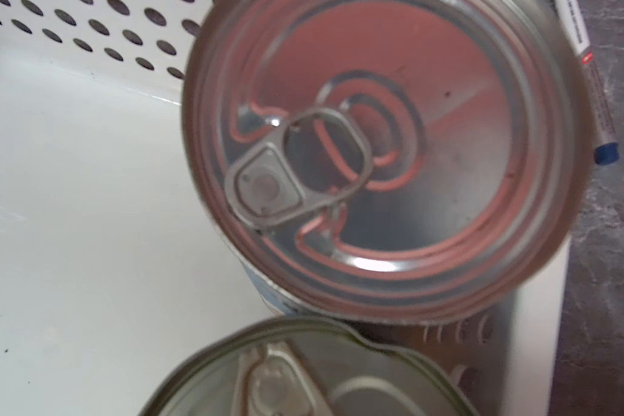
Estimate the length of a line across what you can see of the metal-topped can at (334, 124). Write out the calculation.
Physical size ≈ 8.7 cm
Edge pixels: (183, 124), (591, 124)
Size in pixels = 591 − 183 = 408 px
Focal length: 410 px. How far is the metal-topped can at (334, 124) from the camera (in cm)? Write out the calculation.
Depth = focal length × physical size ÷ size in pixels = 410 × 8.7 ÷ 408 = 8.7 cm
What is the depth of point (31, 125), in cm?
19.9
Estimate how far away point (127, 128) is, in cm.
20.1
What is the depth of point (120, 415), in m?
0.176
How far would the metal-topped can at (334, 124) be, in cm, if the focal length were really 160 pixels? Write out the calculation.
Depth = focal length × physical size ÷ size in pixels = 160 × 8.7 ÷ 408 = 3.4 cm
